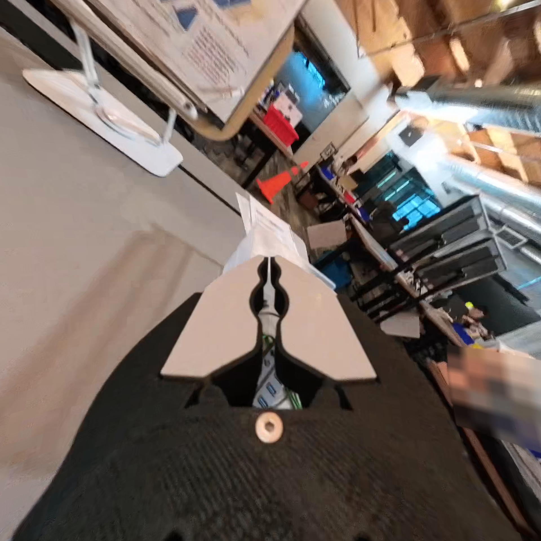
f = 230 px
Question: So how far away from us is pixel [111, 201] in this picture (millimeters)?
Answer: That's 320 millimeters.

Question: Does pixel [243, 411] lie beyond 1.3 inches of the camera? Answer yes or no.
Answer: Yes

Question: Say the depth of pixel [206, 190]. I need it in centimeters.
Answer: The camera is 53.4 centimeters from pixel [206, 190].

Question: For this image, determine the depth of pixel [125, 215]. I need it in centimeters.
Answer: Close to 32.3 centimeters.

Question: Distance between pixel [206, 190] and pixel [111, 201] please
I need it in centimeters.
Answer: 24.4 centimeters

